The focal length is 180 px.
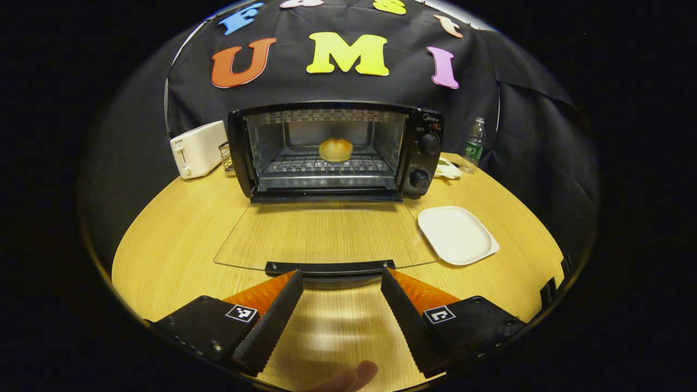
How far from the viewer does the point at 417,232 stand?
238 mm

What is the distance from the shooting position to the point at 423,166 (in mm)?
249

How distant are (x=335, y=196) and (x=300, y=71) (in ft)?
1.878

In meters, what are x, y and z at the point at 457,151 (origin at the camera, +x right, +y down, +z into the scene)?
(0.542, -0.267, 0.693)

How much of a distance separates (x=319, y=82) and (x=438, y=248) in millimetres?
659

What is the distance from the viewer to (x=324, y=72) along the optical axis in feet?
1.517

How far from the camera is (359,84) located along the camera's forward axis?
1.646 ft

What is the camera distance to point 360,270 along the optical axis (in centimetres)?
16.4

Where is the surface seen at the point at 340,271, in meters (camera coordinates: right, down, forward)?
(-0.006, 0.083, 0.163)

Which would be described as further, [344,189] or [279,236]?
[344,189]

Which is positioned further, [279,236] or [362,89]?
[362,89]

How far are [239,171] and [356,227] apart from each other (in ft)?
0.686

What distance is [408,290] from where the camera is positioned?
3.98 inches

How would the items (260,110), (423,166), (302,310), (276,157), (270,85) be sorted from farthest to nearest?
(270,85) > (276,157) > (423,166) > (260,110) > (302,310)

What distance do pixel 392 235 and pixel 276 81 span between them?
67.5cm

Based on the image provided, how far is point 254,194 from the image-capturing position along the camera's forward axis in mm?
268

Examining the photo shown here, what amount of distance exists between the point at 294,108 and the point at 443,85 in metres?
0.716

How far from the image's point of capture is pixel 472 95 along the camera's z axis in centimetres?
51.8

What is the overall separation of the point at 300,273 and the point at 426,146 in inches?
9.34

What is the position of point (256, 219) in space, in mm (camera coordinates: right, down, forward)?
(-144, 36, 252)

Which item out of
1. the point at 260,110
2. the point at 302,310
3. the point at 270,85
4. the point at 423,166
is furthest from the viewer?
the point at 270,85

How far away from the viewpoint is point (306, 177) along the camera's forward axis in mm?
284
